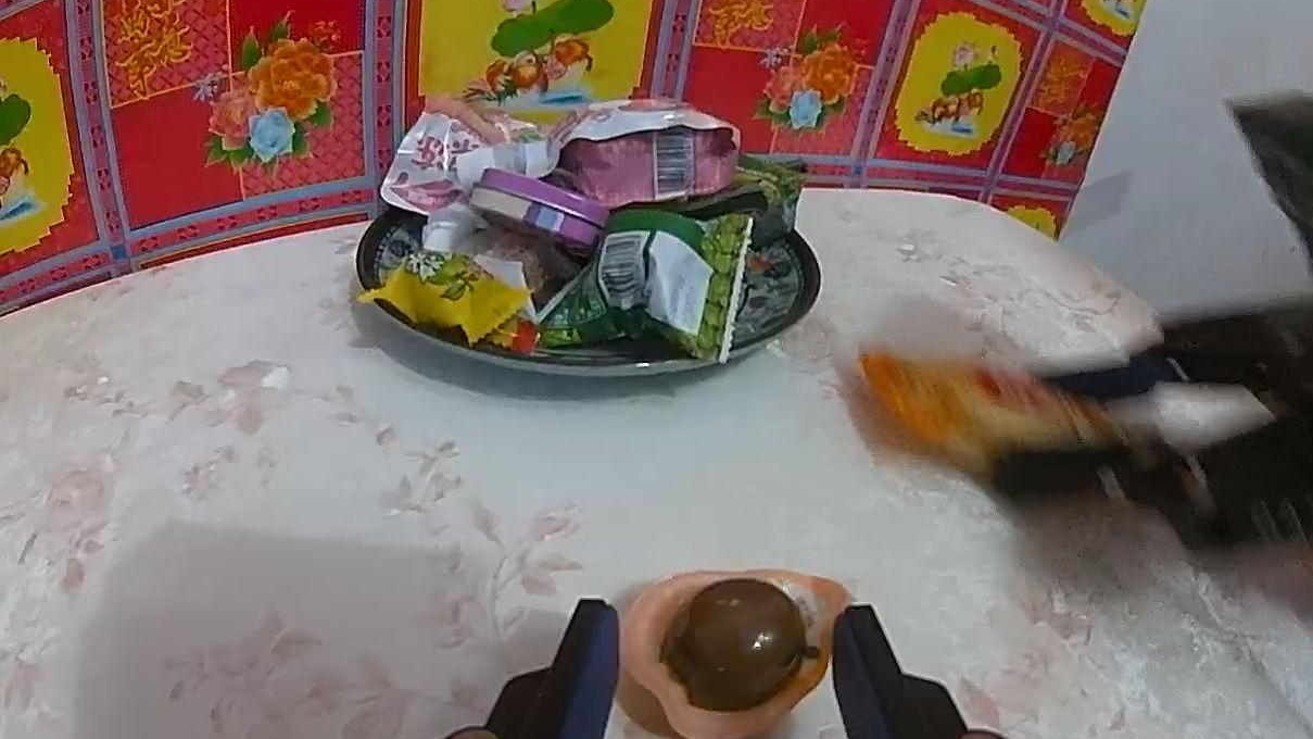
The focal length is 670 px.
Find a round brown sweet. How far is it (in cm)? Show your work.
Position in the image: (737, 640)
Edges: (681, 682), (794, 603)
Apparent size = sqrt((794 - 681)^2 + (682 - 603)^2) = 138 px
True size ≈ 2.6 cm
Distance from the camera = focal length * true size / apparent size = 670 * 2.6 / 138 = 12.6 cm
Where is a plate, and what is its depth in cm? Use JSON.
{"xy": [780, 283], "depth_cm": 24.3}
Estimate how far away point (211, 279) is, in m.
0.215
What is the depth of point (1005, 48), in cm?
38.6
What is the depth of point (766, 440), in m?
0.199
